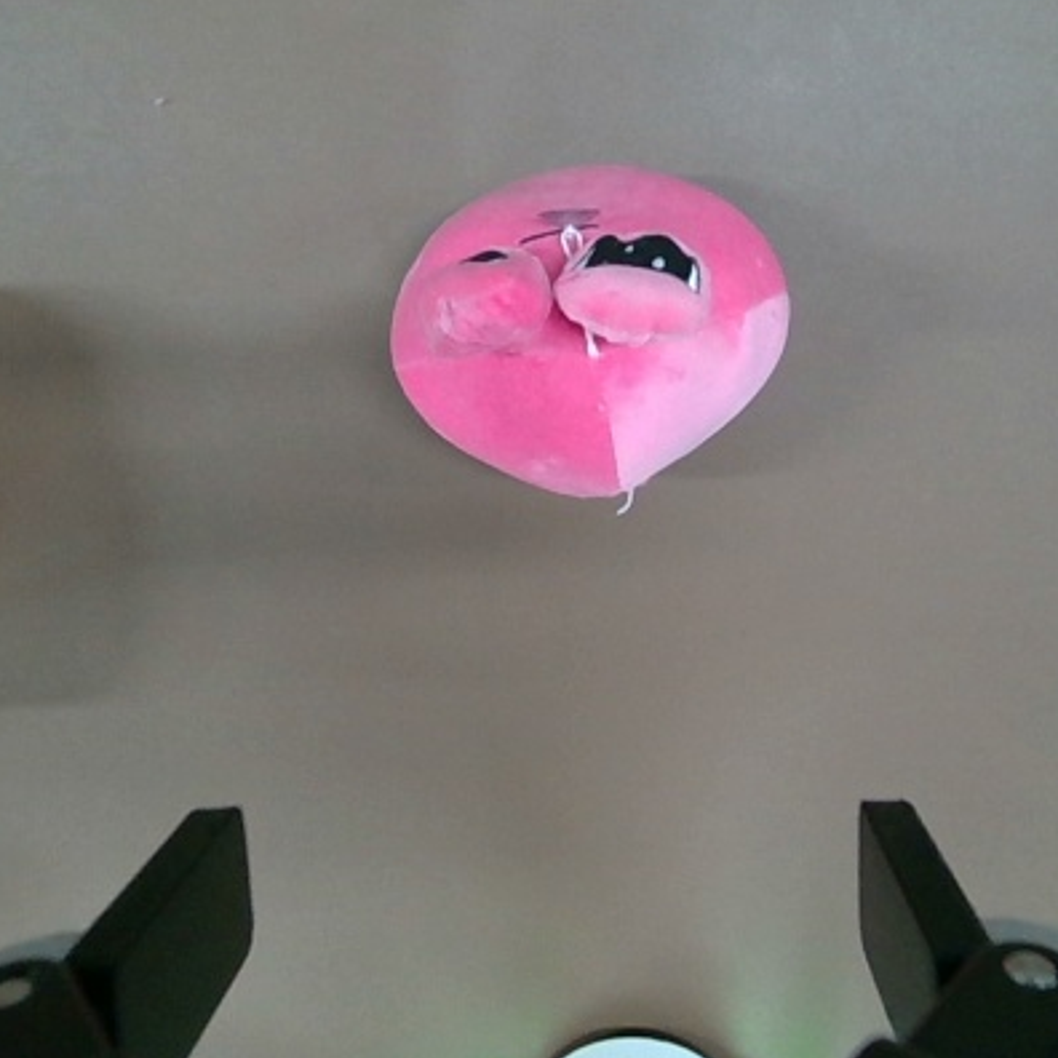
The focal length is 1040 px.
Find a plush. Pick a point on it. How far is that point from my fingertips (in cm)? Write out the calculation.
Where the fingertips would meet: at (555, 819), depth ≈ 16.4 cm
Plush: at (591, 319), depth ≈ 38.1 cm
Ahead = object depth - fingertip depth = 38.1 - 16.4 = 21.7 cm
Right of the fingertips ≈ -0.1 cm
Down from the fingertips ≈ -10.5 cm
Straight-line distance = √(ahead² + right² + down²) = √(21.7² + (-0.1)² + (-10.5)²) = 24.1 cm
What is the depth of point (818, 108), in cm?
52.5
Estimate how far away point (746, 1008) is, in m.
0.672
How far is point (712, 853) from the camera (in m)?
0.642
